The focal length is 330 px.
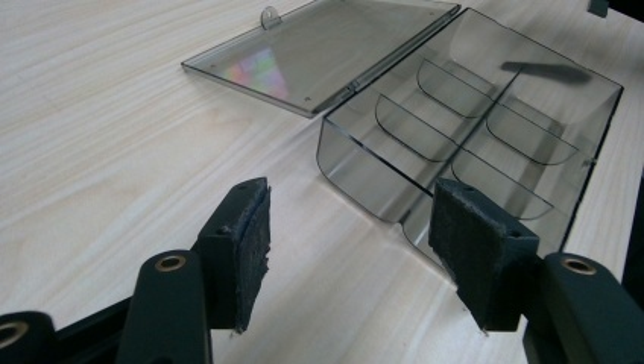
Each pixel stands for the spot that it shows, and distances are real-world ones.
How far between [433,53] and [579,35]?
226mm

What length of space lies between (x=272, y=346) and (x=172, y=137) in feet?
0.439

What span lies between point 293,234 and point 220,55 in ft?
0.505

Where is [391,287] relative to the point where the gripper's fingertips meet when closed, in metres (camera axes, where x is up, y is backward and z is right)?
(-0.046, -0.055, 0.026)

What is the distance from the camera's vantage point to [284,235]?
0.575 feet

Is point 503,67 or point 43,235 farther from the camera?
point 503,67

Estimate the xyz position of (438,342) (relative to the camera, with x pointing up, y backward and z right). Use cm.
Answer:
(-7.6, -15.6, 5.5)

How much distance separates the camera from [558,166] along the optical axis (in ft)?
0.767

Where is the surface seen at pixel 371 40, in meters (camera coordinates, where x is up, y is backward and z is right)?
(0.126, -0.290, 0.043)

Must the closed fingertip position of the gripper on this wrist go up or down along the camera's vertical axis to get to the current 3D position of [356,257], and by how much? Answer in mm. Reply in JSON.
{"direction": "down", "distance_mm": 32}

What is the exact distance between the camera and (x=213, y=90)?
22.7 cm

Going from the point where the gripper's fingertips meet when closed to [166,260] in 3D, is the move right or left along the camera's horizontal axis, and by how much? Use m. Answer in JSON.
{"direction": "left", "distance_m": 0.044}

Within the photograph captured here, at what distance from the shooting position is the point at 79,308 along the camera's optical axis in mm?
142

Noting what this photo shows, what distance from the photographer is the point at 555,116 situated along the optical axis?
0.877ft

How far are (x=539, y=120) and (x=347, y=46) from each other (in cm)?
16.7

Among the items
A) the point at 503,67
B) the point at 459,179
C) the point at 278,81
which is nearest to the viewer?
the point at 459,179

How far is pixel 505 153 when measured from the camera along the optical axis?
0.763 feet

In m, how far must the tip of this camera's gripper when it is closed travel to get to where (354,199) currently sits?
0.079

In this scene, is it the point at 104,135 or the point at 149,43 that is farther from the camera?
the point at 149,43

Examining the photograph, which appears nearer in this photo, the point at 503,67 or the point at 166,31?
the point at 166,31

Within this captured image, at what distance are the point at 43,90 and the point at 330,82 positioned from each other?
0.616ft

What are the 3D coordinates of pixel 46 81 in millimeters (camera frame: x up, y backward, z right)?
(65, -211, -178)

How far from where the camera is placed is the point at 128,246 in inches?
6.31

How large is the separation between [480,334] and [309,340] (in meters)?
0.085

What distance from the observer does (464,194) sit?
2.94 inches

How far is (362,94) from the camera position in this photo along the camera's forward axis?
0.188 m

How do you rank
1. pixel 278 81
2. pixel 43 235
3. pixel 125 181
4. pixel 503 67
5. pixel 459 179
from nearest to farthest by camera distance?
1. pixel 43 235
2. pixel 125 181
3. pixel 459 179
4. pixel 278 81
5. pixel 503 67
